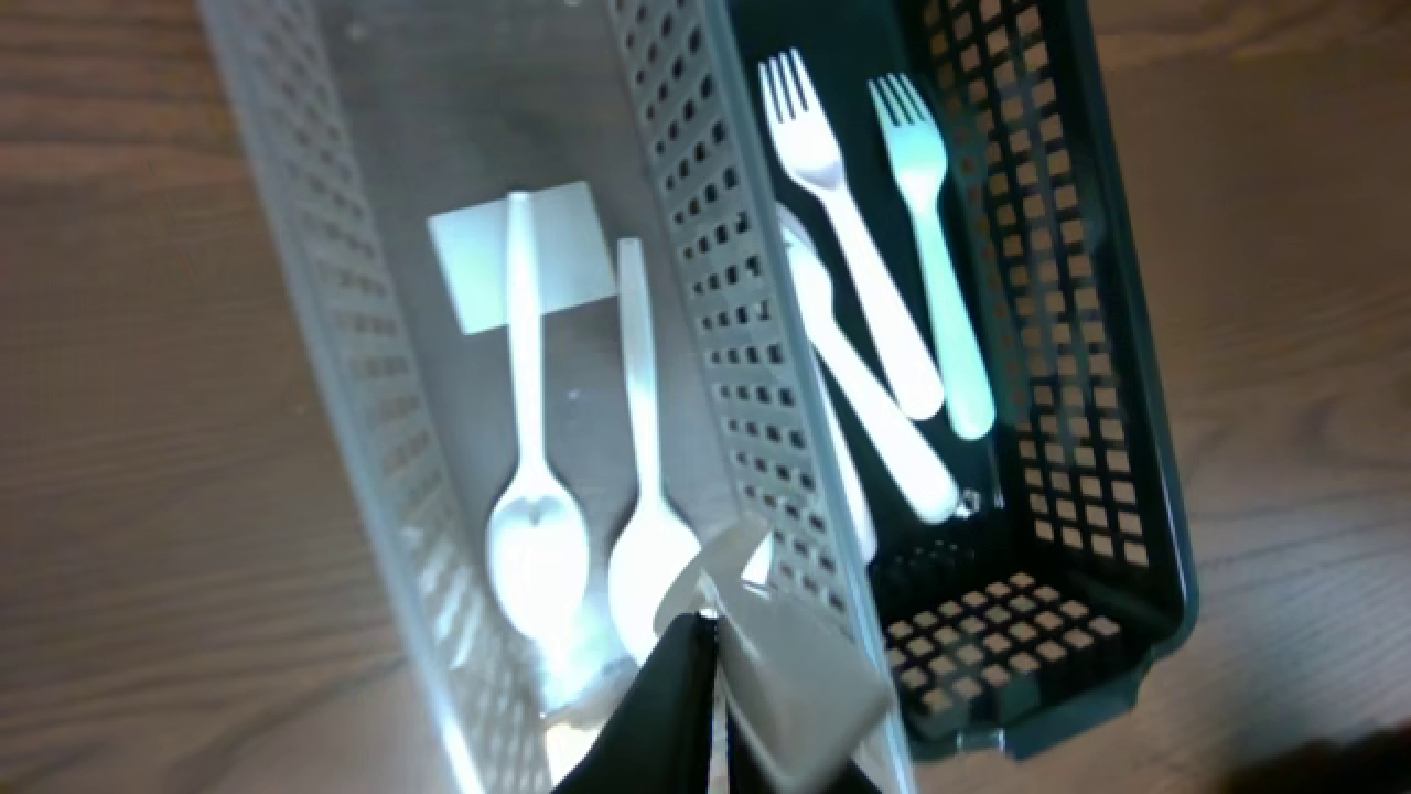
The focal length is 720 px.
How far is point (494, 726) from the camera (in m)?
0.224
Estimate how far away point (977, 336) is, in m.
0.311
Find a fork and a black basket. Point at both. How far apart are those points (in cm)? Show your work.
Fork: at (801, 133), depth: about 28.4 cm
Black basket: at (1037, 594), depth: about 29.5 cm
Gap in the image plane: about 21.1 cm
Depth gap = 29.5 - 28.4 = 1.1 cm
Distance = sqrt(gap in the image plane^2 + depth gap^2) = sqrt(21.1^2 + 1.1^2) = 21.1 cm
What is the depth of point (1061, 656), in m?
0.256
